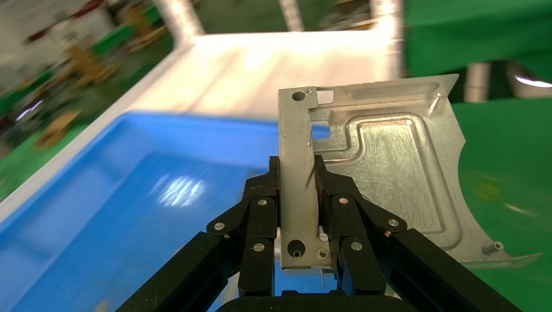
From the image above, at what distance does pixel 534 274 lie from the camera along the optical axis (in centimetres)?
47.2

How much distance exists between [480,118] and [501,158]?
0.15m

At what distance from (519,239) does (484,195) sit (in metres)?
0.11

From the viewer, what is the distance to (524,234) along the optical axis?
20.43 inches

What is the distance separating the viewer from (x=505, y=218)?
1.800ft

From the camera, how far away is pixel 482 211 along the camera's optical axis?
0.57 metres

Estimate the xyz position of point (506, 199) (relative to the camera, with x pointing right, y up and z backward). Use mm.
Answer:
(472, -82, -575)

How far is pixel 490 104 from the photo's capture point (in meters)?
0.77

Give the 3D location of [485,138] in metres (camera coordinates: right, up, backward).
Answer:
(0.519, 0.053, -0.698)

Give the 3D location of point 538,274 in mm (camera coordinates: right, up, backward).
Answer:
(438, -193, -471)

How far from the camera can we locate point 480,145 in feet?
2.26

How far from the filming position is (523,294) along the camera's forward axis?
458mm

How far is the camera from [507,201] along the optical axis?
57.2 cm

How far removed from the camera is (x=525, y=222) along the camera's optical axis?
533 mm
